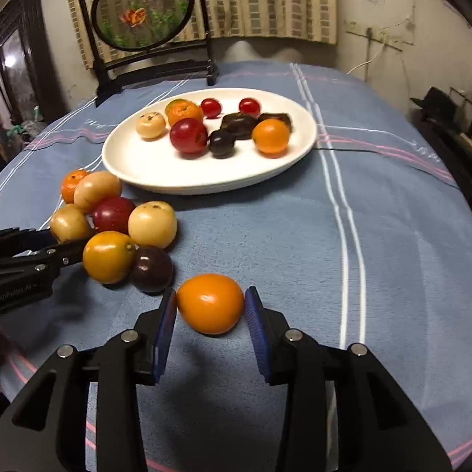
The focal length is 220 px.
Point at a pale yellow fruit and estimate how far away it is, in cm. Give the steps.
Pixel: (153, 220)
Edge pixels: (128, 220), (177, 226)
Size in the image = √((177 − 128)² + (226 − 220)²) = 49 px
Physical size ≈ 3.6 cm
Depth = focal length × physical size ÷ size in the image = 220 × 3.6 ÷ 49 = 16.2 cm
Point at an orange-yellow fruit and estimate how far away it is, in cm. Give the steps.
Pixel: (210, 300)
Edge pixels: (210, 273), (210, 334)
Size in the image = 334 − 273 = 61 px
Physical size ≈ 3.3 cm
Depth = focal length × physical size ÷ size in the image = 220 × 3.3 ÷ 61 = 11.9 cm
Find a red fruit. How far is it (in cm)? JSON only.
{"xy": [188, 135], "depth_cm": 21.0}
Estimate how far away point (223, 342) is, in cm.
12.4
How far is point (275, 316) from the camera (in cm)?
9.1
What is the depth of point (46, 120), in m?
1.120
